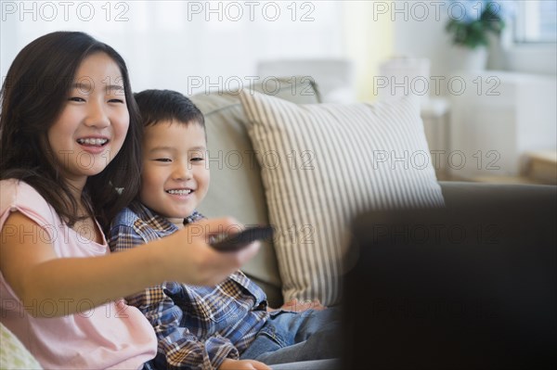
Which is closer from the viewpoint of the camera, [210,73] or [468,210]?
[468,210]

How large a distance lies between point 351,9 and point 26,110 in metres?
3.68

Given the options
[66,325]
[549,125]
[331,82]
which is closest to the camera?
[66,325]

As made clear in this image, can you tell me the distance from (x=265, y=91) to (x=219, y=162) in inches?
11.3

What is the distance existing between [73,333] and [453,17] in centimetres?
388

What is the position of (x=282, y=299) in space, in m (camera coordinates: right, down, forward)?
(0.01, 0.25, 1.67)

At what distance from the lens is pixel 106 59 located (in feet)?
3.83

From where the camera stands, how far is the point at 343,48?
462 cm

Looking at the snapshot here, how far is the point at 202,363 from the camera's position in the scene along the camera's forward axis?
115 centimetres

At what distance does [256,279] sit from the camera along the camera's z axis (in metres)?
1.62

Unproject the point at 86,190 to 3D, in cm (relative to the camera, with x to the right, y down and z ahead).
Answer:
(-33, 1, 127)

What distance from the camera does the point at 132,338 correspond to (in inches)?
44.5

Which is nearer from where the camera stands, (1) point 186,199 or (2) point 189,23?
(1) point 186,199

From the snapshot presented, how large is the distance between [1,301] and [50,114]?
28 cm

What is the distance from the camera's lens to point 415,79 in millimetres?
3773

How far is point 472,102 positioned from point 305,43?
3.43 feet

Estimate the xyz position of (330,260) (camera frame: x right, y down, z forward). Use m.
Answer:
(0.12, 0.17, 1.65)

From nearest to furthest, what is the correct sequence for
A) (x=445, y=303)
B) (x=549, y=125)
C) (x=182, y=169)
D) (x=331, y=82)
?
(x=445, y=303) → (x=182, y=169) → (x=331, y=82) → (x=549, y=125)

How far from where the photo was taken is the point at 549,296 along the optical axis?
676mm

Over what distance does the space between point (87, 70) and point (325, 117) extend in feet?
2.41

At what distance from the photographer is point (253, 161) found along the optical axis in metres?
1.74

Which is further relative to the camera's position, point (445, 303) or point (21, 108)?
point (21, 108)

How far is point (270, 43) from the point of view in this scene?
4.32 metres
